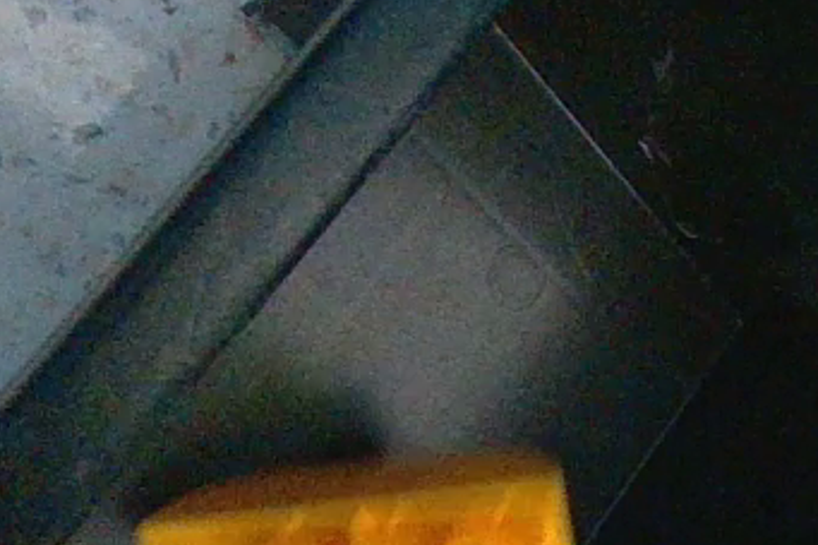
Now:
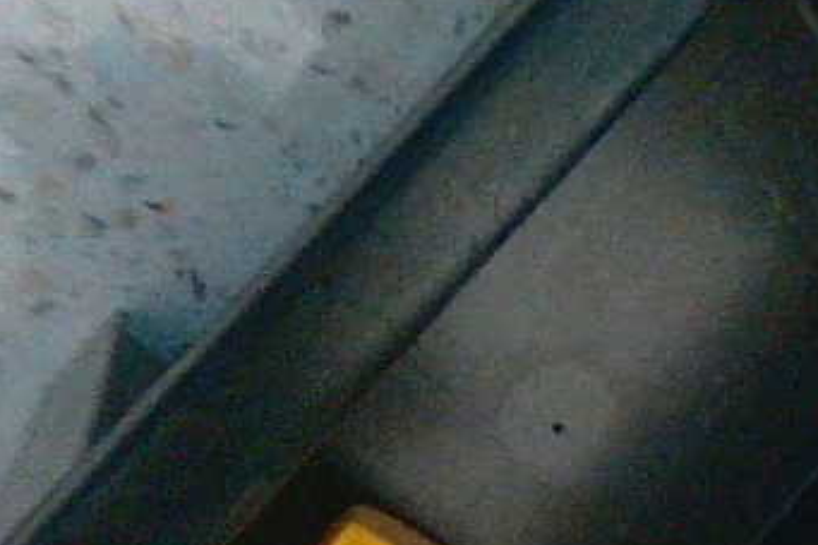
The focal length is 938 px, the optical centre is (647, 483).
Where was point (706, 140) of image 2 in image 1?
[469, 216]
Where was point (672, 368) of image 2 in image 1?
[461, 426]
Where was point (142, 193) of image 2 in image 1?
out of view
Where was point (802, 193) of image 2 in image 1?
[566, 256]
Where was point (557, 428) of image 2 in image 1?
hidden
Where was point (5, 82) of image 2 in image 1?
out of view
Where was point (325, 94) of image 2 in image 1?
[82, 202]
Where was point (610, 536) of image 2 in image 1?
out of view
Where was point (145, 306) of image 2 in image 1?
out of view
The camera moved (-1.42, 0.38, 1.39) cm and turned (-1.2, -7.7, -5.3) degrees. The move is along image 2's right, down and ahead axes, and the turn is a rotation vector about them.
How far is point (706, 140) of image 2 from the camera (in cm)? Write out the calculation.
Same point in image 1: (469, 216)
Lens distortion: small
With the camera's turn undone = (469, 216) rotated by (1.2, 7.7, 5.3) degrees = (622, 189)
Disparity in x = 622 − 706 = -84 px
Pixels from centre = 622 − 647 = -25 px
Depth = (focal length × move right − pixels from centre × move ahead) / disparity = (938 × (-1.42) − (-25) × 1.39) / (-84) = (-1331.96 − (-34.75)) / (-84) = -1297.21 / (-84) = 15.4 cm
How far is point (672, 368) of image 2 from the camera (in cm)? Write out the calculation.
Same point in image 1: (461, 426)
Lens distortion: small
With the camera's turn undone = (461, 426) rotated by (1.2, 7.7, 5.3) degrees = (596, 396)
Disparity in x = 596 − 672 = -76 px
Pixels from centre = 596 − 647 = -51 px
Depth = (focal length × move right − pixels from centre × move ahead) / disparity = (938 × (-1.42) − (-51) × 1.39) / (-76) = (-1331.96 − (-70.89)) / (-76) = -1261.07 / (-76) = 16.6 cm
